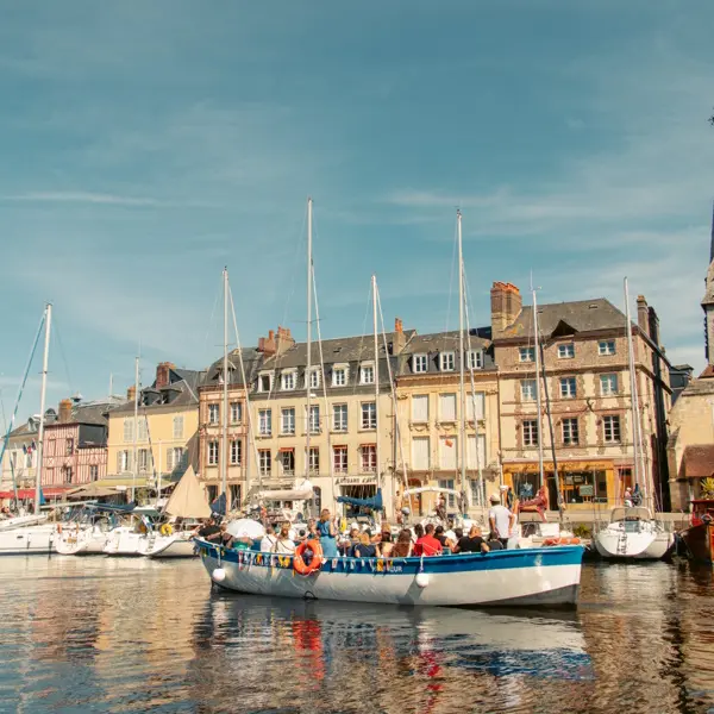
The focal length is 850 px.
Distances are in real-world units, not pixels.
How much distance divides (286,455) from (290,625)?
40.1m

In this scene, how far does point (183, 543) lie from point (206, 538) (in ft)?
50.3

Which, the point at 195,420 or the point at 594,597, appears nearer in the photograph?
the point at 594,597

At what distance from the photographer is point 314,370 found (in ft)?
194

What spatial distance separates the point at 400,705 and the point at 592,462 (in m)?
41.0

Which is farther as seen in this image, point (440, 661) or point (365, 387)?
point (365, 387)

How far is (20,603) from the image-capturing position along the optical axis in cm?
2305

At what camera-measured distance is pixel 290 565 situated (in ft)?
72.8

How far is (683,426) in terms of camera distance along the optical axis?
51594 millimetres

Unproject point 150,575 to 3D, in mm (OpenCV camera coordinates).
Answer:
(-7684, 8127, 31797)

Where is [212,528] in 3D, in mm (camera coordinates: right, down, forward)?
(-4582, 5450, 27078)

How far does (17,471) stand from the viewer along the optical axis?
77.4 metres

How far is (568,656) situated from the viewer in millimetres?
14539

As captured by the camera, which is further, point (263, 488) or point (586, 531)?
point (263, 488)

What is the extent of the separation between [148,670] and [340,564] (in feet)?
25.2

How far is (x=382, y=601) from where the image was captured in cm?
2062

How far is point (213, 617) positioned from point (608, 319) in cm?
3780

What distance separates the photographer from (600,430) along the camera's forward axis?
166 feet

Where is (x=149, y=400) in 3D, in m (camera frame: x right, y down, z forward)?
(-16.60, 3.47, 68.31)

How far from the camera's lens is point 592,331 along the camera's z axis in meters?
51.4

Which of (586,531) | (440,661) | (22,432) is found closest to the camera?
(440,661)

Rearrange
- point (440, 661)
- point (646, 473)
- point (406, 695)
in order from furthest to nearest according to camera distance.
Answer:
point (646, 473), point (440, 661), point (406, 695)

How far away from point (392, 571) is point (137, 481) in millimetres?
46771
